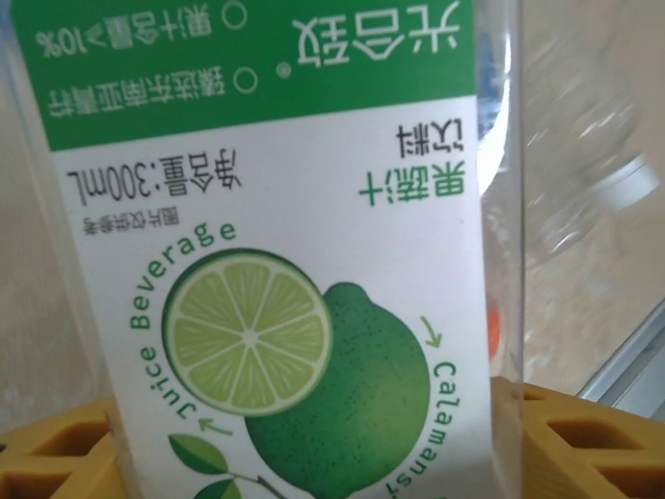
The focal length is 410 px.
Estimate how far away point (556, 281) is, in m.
0.253
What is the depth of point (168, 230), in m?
0.050
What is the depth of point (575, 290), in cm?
25.4
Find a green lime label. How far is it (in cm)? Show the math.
Pixel: (123, 70)
Edges: (30, 75), (474, 75)
Size in the image = 474 - 30 = 444 px
Physical size ≈ 5.1 cm
Depth = focal length · physical size / size in the image = 410 · 5.1 / 444 = 4.7 cm
